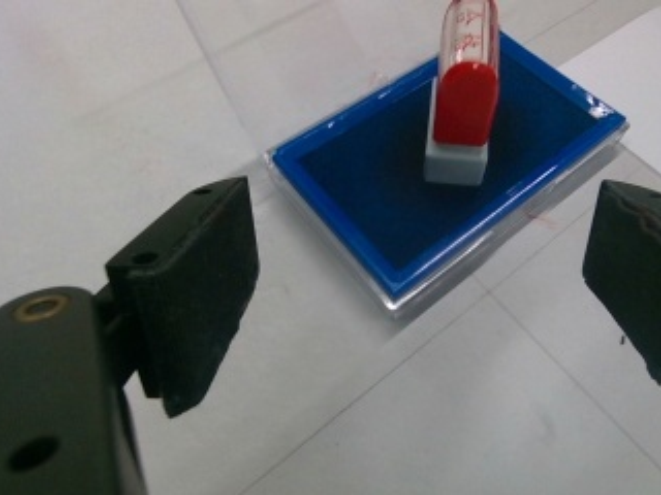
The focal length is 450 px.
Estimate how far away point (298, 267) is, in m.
0.179
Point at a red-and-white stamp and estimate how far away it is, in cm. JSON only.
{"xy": [461, 93], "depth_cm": 14.3}
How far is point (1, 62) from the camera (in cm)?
23.6
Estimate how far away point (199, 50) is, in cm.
24.1
